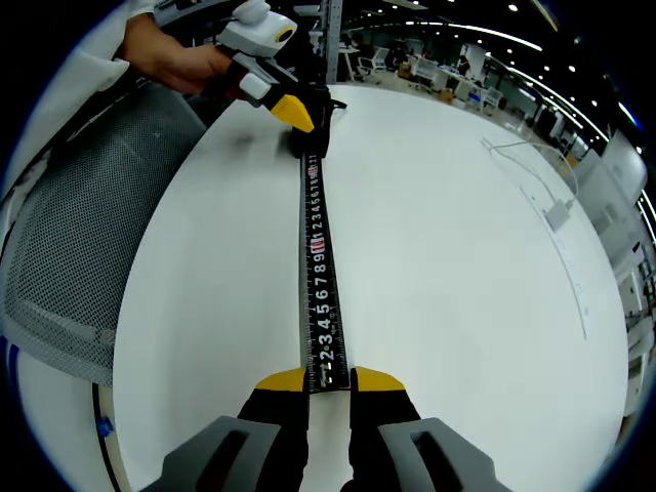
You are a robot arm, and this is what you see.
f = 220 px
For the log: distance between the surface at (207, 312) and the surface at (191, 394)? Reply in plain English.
Around 0.064 metres.
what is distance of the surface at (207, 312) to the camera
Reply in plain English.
Somewhere near 0.138 metres.
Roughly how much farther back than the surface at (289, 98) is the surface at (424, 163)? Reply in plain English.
I'd say 0.062 metres.
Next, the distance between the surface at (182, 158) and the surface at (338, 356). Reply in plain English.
About 0.377 metres, straight-line.
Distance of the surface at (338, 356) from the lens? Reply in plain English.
The surface at (338, 356) sits about 0.124 metres away.
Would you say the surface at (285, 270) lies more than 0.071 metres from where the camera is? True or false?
true
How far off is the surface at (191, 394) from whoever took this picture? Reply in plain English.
Roughly 0.107 metres from the viewpoint.
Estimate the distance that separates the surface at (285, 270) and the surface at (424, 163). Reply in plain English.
Roughly 0.229 metres.
